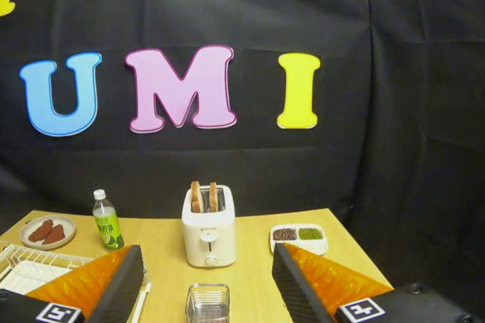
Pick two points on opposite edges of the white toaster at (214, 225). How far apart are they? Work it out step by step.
Actual size ~ 11.5 cm
Edges: (183, 227), (235, 225)
Size in pixels = sqrt((235 - 183)**2 + (227 - 225)**2) = 52 px
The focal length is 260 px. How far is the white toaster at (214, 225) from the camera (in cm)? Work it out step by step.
Depth = focal length * actual size / size in pixels = 260 * 11.5 / 52 = 57.5 cm
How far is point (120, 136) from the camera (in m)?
0.847
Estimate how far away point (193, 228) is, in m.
0.557
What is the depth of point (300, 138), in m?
0.915
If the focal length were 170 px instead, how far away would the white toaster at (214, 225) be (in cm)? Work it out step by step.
Depth = focal length * actual size / size in pixels = 170 * 11.5 / 52 = 37.6 cm
